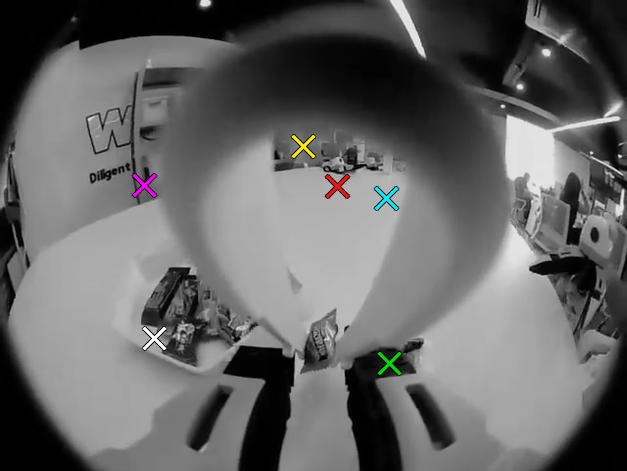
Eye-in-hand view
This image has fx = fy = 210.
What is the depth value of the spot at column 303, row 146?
103.3 inches

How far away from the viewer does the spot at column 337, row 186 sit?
28.7 inches

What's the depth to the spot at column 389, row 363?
2.6 inches

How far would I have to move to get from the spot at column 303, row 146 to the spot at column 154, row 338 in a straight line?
110.9 inches

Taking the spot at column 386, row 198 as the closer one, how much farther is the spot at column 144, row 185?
26.6 inches

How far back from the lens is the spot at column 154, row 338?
4.9 inches

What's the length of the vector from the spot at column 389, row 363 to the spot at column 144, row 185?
80.1 inches

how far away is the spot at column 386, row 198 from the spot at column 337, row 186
7.5 inches

